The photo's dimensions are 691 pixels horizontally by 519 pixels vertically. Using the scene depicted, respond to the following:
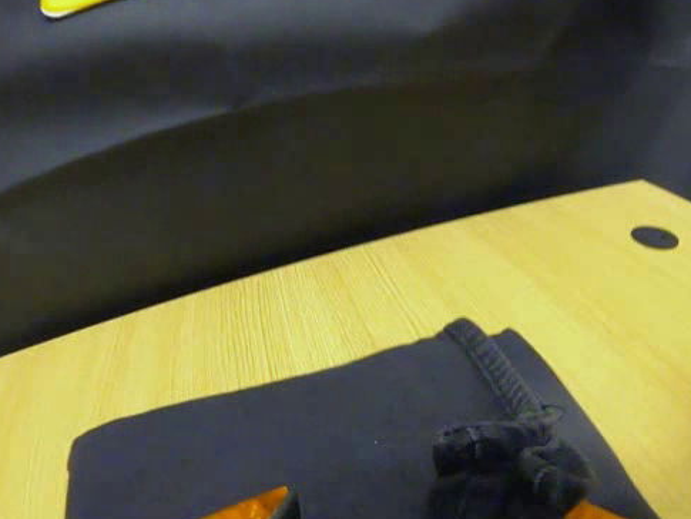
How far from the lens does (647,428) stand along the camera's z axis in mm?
190

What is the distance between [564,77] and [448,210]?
7.66 inches

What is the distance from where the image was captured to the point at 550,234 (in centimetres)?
38.9

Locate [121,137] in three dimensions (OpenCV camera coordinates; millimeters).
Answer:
(-167, -106, 300)

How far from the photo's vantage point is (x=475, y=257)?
0.373m

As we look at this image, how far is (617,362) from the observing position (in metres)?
0.239

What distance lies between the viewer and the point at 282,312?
13.68 inches

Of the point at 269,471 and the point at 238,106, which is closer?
the point at 269,471

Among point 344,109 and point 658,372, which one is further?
point 344,109

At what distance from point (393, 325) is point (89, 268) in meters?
0.261

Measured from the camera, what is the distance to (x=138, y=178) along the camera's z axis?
0.323m

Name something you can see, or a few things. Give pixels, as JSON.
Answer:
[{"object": "trousers", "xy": [364, 482]}]

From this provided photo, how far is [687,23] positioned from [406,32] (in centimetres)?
36.4

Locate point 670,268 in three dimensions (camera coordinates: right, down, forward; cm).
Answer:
(27.2, 0.0, 31.5)

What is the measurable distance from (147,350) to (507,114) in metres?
0.389

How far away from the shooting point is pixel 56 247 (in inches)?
12.81

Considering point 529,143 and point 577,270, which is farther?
point 529,143

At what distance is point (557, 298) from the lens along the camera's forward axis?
306 mm
